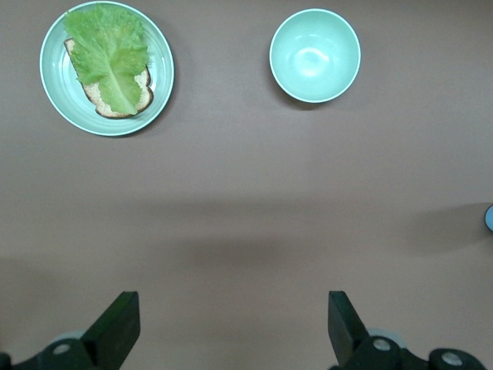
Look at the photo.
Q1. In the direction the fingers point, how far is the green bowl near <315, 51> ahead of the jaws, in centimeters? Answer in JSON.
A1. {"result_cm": 36.6}

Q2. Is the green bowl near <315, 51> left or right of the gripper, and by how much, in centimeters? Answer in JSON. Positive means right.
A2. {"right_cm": 10.6}

